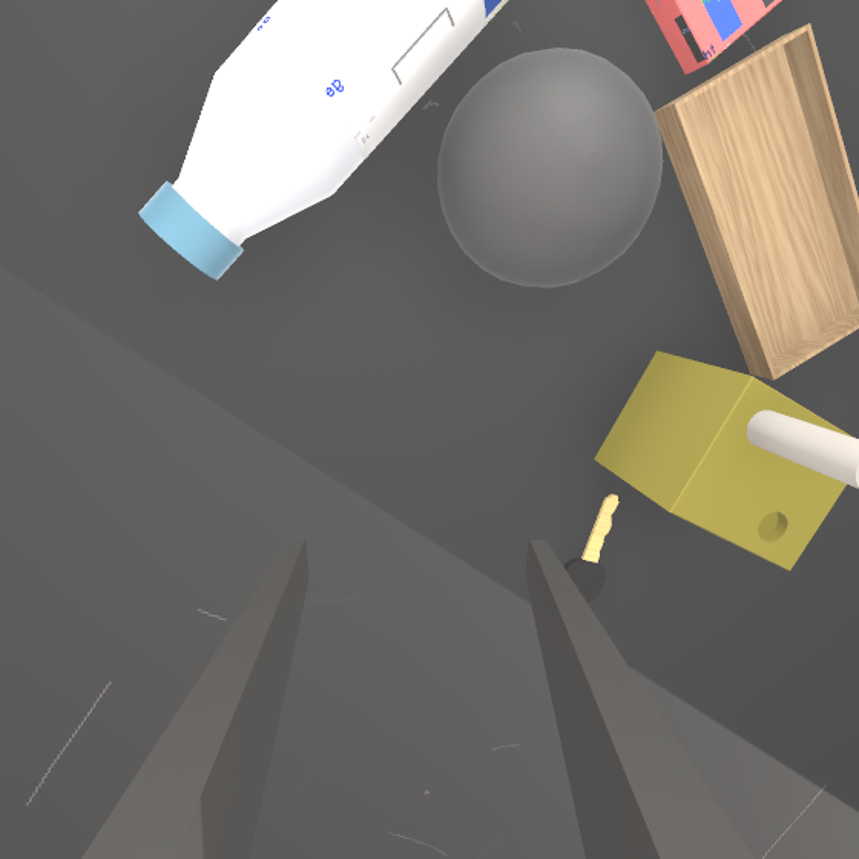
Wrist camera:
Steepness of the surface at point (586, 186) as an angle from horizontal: 9°
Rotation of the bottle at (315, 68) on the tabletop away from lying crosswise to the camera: 46°
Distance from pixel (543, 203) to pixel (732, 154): 126 mm
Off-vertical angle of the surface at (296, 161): 56°
